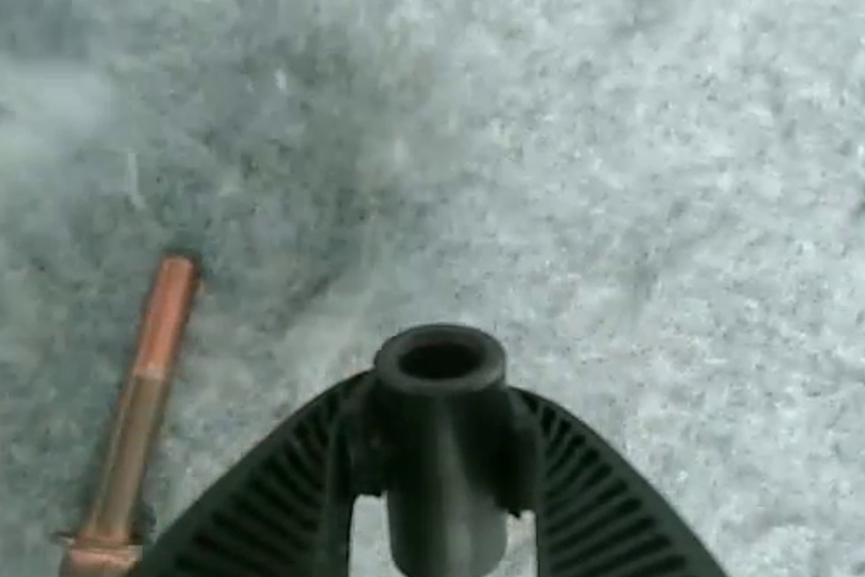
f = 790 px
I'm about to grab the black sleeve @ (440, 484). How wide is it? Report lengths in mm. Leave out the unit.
24
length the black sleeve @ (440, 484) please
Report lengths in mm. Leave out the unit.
40
